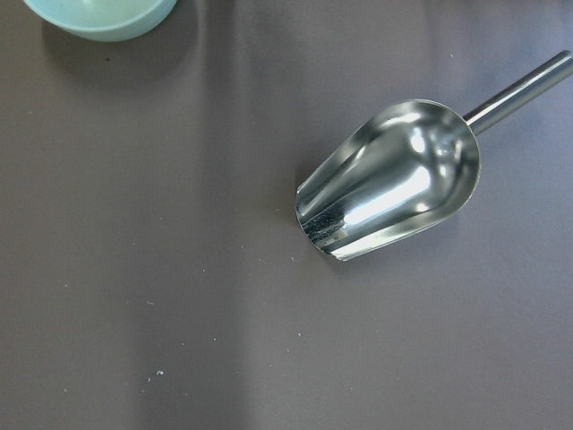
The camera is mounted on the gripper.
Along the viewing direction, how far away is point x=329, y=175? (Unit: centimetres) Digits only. 33.1
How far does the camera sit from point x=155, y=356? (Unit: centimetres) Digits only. 34.3
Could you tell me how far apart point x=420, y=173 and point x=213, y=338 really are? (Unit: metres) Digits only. 0.216
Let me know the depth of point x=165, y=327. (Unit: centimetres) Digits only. 34.4
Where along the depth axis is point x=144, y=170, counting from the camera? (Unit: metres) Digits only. 0.353
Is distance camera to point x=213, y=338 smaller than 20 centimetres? No.
